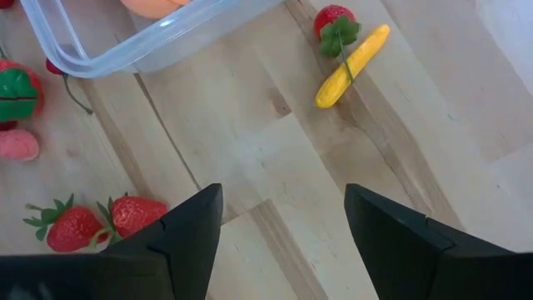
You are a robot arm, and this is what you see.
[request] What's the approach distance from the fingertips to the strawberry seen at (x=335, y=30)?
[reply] 8.7cm in the pointing direction.
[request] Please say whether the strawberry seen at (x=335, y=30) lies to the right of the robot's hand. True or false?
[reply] True
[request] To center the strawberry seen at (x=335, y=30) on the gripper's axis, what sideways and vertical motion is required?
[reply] Go 3.2cm to the right and 6.6cm up.
